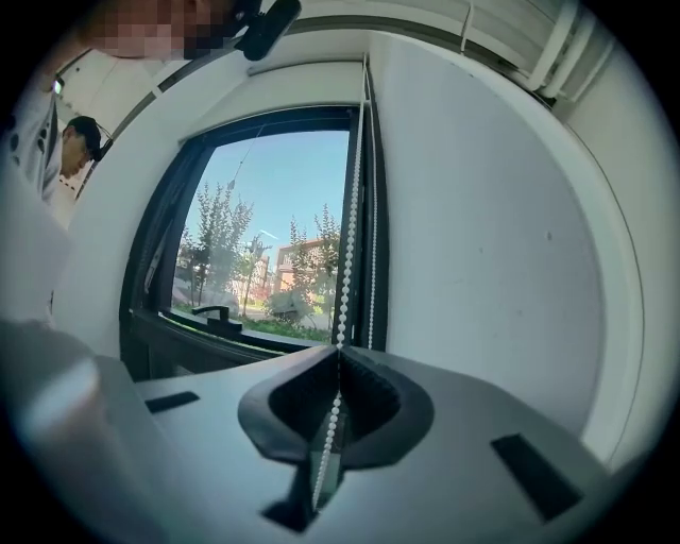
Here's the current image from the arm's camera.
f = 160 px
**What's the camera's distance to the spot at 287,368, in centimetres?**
Somewhere near 7.2 centimetres.

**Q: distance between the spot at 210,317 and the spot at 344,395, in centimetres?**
46.7 centimetres

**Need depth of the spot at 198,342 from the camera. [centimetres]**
26.5 centimetres, roughly.

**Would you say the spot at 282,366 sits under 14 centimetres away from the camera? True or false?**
true

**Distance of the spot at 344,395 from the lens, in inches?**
I'd estimate 3.6 inches.

